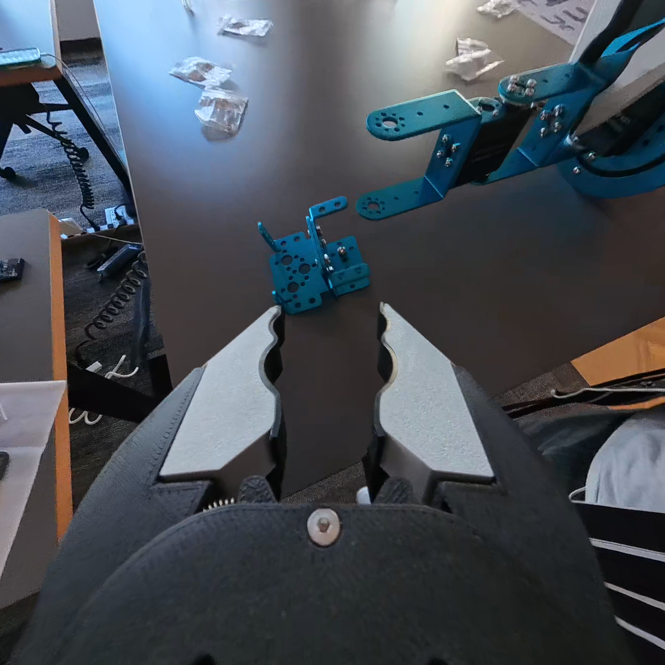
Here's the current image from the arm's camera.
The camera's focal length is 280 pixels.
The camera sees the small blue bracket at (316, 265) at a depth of 18.8 centimetres.
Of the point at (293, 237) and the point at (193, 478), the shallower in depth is the point at (193, 478).
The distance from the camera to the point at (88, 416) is 111.2 centimetres.
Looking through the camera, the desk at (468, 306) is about 19.8 centimetres away.
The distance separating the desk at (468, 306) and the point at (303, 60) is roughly 34.5 centimetres.
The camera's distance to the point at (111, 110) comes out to 192.4 centimetres.
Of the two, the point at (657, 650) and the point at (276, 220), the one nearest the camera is the point at (657, 650).
